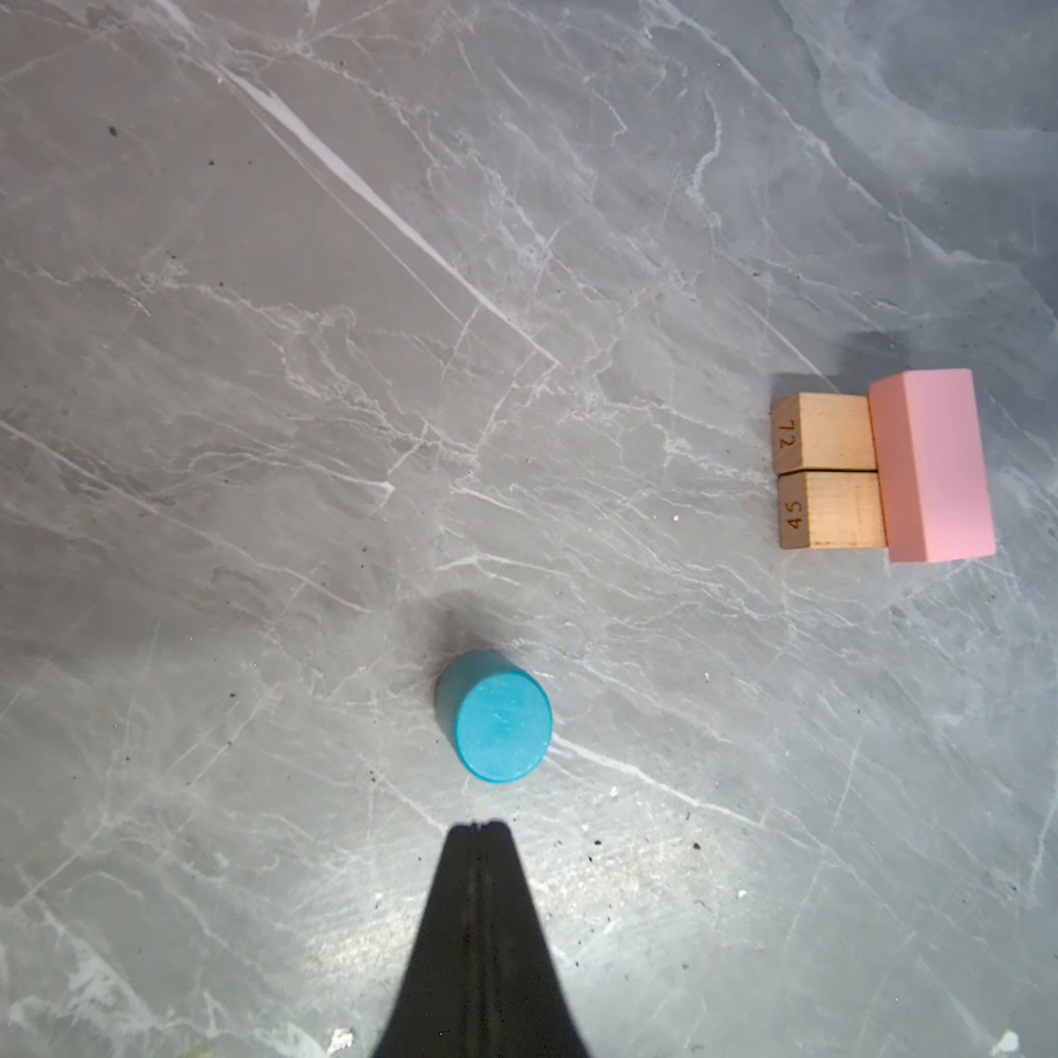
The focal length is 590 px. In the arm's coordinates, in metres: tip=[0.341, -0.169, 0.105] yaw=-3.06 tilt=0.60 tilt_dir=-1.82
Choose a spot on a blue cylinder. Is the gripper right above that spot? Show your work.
Blue cylinder: at (492, 703)
Going straight down, the gripper lands at: (409, 727)
Offset right in the picture ≈ 0.019 m
Offset up in the picture ≈ 0.010 m
Picture right, in the arm's axes = (cos(yaw), sin(yaw)) = (cos(-3.06), sin(-3.06)) = (-0.997, -0.082)
Picture up, in the arm's axes = (-sin(yaw), cos(yaw)) = (0.082, -0.997)
Move = offset right × picture right + offset up × picture up = 0.019 × (-0.997, -0.082) + 0.010 × (0.082, -0.997) = (-0.018, -0.012) m
New position = tip + move = (0.341, -0.169) + (-0.018, -0.012) = (0.323, -0.181) m
Distance to move = √((-0.018)² + (-0.012)²) = 0.022 m
Lined up (within 0.02 m)? 0.022 ≥ 0.02, so no
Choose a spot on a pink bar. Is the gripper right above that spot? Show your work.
Pink bar: at (933, 479)
Going straight down, the gripper lands at: (409, 727)
Offset right in the picture ≈ 0.169 m
Offset up in the picture ≈ 0.071 m
Picture right, in the arm's axes = (cos(yaw), sin(yaw)) = (cos(-3.06), sin(-3.06)) = (-0.997, -0.082)
Picture up, in the arm's axes = (-sin(yaw), cos(yaw)) = (0.082, -0.997)
Move = offset right × picture right + offset up × picture up = 0.169 × (-0.997, -0.082) + 0.071 × (0.082, -0.997) = (-0.163, -0.085) m
New position = tip + move = (0.341, -0.169) + (-0.163, -0.085) = (0.178, -0.254) m
Distance to move = √((-0.163)² + (-0.085)²) = 0.184 m
Lined up (within 0.02 m)? 0.184 ≥ 0.02, so no
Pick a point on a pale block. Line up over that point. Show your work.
Pale block: at (827, 501)
Going straight down, the gripper lands at: (409, 727)
Offset right in the picture ≈ 0.142 m
Offset up in the picture ≈ 0.067 m
Picture right, in the arm's axes = (cos(yaw), sin(yaw)) = (cos(-3.06), sin(-3.06)) = (-0.997, -0.082)
Picture up, in the arm's axes = (-sin(yaw), cos(yaw)) = (0.082, -0.997)
Move = offset right × picture right + offset up × picture up = 0.142 × (-0.997, -0.082) + 0.067 × (0.082, -0.997) = (-0.136, -0.078) m
New position = tip + move = (0.341, -0.169) + (-0.136, -0.078) = (0.205, -0.247) m
Distance to move = √((-0.136)² + (-0.078)²) = 0.157 m
Lined up already (within 0.02 m)? 0.157 ≥ 0.02, so no
